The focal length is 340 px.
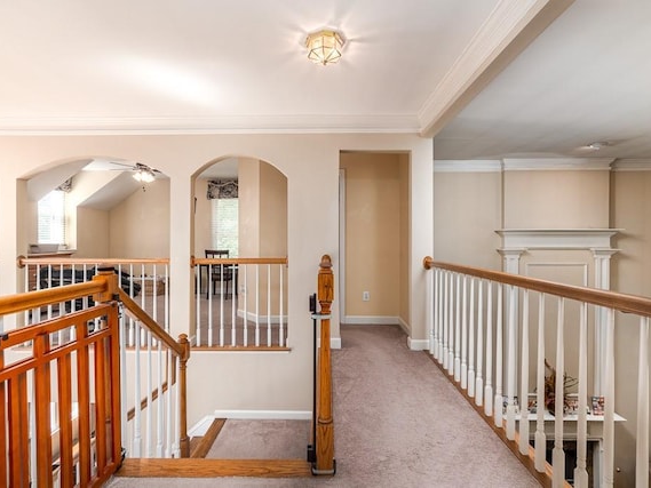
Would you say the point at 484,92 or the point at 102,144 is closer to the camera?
the point at 484,92

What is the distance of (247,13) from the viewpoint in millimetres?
1846

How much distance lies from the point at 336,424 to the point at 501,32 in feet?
7.95

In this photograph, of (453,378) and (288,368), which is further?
(288,368)

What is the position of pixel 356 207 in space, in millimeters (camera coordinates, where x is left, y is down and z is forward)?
(-395, -468, 4344)

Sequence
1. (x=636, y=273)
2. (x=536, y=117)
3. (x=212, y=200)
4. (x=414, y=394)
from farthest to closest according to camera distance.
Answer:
(x=212, y=200) > (x=636, y=273) > (x=536, y=117) > (x=414, y=394)

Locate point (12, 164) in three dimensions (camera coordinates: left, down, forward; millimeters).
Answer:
(3239, -828, 3508)

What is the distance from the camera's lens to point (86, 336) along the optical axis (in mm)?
1497

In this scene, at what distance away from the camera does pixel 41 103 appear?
3056mm

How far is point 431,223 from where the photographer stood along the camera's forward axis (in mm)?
3398

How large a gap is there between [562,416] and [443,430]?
0.72 m

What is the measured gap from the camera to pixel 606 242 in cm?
450

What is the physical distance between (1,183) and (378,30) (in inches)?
158

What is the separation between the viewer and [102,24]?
6.34 ft

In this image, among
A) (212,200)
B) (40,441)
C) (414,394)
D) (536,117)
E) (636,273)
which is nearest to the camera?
(40,441)

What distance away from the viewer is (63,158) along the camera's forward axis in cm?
352

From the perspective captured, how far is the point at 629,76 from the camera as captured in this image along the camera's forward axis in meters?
2.34

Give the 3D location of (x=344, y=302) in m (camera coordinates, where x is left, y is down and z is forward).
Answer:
(-0.25, 0.76, 4.40)

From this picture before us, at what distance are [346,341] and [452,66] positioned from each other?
2731 millimetres

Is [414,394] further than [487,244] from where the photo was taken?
No

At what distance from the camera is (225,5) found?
179cm

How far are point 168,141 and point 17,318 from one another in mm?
2385

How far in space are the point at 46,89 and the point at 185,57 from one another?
1431 millimetres
